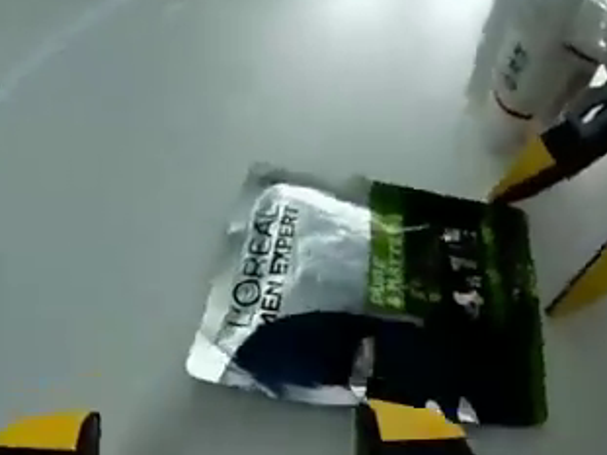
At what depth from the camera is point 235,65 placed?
28.0 centimetres

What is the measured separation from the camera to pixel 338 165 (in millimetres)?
225

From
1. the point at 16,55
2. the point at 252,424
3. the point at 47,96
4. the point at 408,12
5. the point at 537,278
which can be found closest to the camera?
the point at 252,424

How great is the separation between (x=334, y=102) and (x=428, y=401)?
0.617 feet

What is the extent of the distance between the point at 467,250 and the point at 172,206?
0.15m

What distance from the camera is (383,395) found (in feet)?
0.49

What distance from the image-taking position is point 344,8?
368 millimetres

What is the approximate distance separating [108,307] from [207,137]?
0.11 meters

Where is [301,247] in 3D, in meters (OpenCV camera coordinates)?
(-0.001, 0.009, 0.189)

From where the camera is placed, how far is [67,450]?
2.88 inches

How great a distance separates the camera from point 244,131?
0.770ft

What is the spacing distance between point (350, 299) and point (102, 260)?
0.11 metres

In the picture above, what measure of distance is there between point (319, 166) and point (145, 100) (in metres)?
0.12

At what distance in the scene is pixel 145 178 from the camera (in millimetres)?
204

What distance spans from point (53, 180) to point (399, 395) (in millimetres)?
203

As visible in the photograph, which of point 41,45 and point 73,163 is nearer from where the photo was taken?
point 73,163

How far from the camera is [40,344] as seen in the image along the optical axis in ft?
0.47

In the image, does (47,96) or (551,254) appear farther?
(47,96)

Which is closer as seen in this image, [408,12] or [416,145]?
[416,145]

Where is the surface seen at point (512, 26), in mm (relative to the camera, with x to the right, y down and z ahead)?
(135, -117, 208)

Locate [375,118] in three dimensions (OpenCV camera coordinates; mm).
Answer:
(48, -69, 257)

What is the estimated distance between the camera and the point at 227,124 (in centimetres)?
23.7

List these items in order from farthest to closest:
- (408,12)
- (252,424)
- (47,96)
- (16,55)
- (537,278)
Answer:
(408,12) > (16,55) > (47,96) > (537,278) > (252,424)
